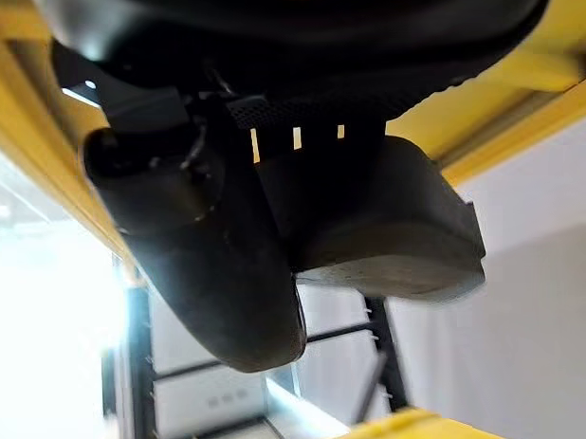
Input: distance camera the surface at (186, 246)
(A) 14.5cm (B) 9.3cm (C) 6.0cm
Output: (C) 6.0cm
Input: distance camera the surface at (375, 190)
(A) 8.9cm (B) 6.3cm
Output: (A) 8.9cm
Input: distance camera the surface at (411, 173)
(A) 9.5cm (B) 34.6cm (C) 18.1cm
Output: (A) 9.5cm
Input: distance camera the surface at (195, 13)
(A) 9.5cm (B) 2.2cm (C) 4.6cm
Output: (C) 4.6cm
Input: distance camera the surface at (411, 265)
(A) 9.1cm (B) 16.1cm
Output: (A) 9.1cm
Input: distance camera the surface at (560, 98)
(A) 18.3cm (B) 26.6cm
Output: (B) 26.6cm
